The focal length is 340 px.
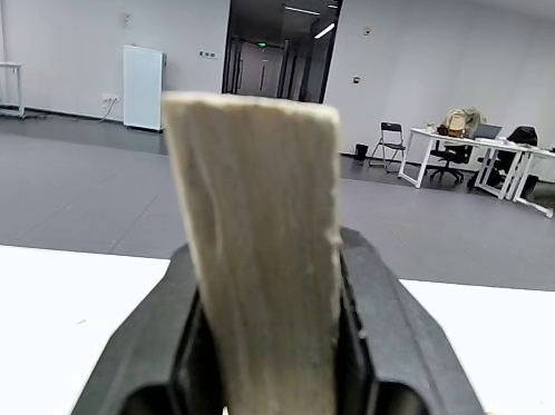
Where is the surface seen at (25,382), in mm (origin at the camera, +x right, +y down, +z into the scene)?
(-180, 126, 246)

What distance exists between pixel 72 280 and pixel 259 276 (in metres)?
0.367

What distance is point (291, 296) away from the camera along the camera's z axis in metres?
0.059

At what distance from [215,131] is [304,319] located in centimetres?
3.6

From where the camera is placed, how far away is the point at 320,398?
0.065 meters

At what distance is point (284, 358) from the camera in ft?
0.206

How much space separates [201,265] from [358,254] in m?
0.032

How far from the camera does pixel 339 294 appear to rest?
0.060 meters

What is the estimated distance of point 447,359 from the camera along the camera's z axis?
53mm

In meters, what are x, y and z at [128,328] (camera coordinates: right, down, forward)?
(-0.025, 0.021, 0.058)

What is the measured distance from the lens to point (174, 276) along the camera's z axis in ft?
0.221

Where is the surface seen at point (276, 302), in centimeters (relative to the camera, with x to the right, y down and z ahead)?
(0.0, 1.7, 6.0)

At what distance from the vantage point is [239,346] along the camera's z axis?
0.063 metres

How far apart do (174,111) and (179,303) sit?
0.108 feet

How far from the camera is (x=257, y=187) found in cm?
5.6

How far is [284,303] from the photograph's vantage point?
60mm

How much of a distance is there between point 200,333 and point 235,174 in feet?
0.094
